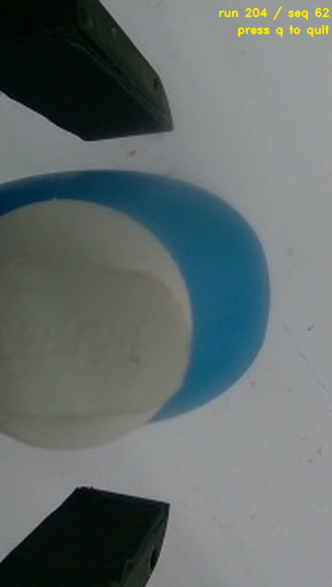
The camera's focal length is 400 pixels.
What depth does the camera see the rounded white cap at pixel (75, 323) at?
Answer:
44 mm
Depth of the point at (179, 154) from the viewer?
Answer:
232 mm
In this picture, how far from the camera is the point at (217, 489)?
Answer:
251 mm
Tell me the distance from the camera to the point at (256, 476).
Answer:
250 mm
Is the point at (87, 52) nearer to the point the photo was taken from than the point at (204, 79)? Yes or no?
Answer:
yes
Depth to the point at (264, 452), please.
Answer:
249 mm
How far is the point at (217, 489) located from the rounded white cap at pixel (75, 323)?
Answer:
241 mm
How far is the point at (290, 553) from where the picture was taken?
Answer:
254 mm
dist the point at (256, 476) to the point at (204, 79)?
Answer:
240 mm
